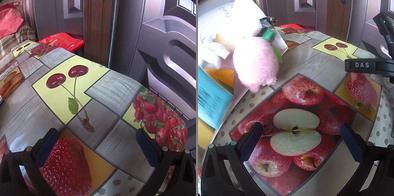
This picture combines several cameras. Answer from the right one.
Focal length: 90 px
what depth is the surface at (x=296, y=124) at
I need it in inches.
4.5 in, roughly.
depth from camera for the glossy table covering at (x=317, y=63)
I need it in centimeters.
18.0 cm from the camera.
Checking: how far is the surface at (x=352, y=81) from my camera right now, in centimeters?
14.8 cm or so.
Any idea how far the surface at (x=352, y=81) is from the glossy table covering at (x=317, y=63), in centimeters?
7.9 cm or so.
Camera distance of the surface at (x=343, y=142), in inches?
3.8 in or so.
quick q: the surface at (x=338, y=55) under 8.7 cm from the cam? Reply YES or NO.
NO
